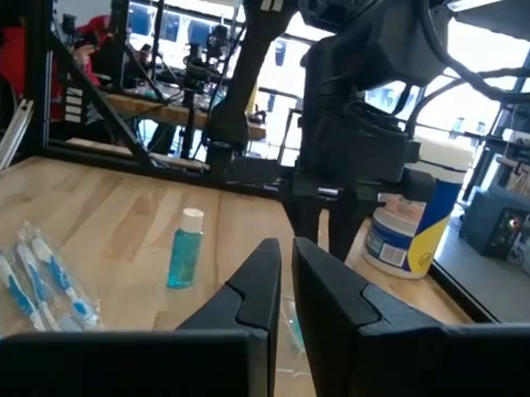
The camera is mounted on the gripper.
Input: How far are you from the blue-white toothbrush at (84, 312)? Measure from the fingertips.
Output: Approximately 28.7 centimetres.
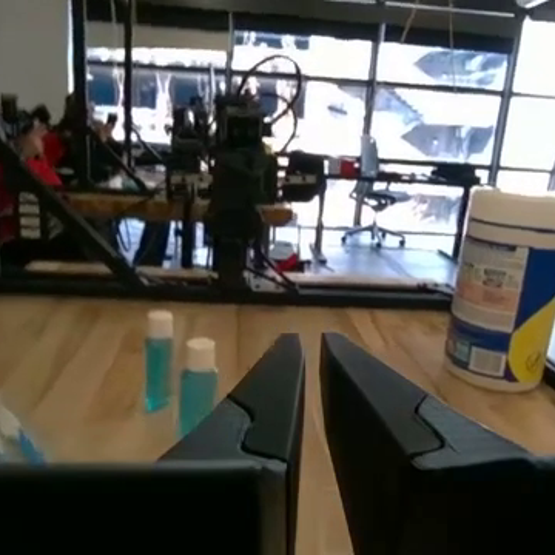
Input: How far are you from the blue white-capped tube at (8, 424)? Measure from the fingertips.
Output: Approximately 39.7 centimetres.
